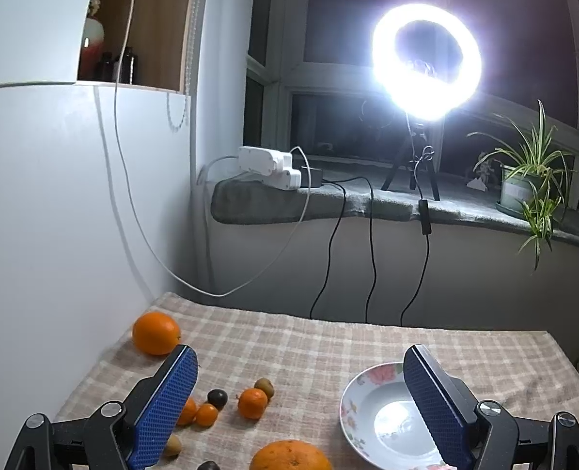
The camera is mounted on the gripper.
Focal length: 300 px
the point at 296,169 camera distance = 23.6 inches
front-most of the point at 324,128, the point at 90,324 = the point at 90,324
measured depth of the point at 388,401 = 12.5 inches
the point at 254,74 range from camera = 38.0 inches
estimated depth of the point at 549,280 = 20.3 inches
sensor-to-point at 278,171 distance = 22.5 inches
